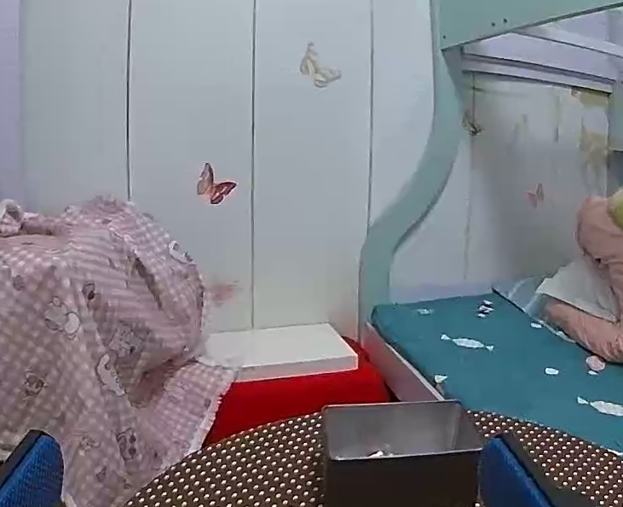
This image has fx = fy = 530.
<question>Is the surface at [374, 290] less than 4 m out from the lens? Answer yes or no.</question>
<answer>yes</answer>
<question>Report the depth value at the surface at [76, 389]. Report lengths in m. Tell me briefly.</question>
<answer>0.87 m.</answer>
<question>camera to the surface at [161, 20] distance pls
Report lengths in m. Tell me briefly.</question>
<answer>I'd say 1.49 m.</answer>
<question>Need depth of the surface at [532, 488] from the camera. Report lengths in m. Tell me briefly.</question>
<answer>Estimated at 0.09 m.</answer>
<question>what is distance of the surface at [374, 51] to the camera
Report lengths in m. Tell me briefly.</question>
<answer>About 1.68 m from the camera.</answer>
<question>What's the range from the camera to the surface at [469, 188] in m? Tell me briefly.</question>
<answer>Approximately 1.85 m.</answer>
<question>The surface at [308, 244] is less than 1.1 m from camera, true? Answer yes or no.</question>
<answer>no</answer>
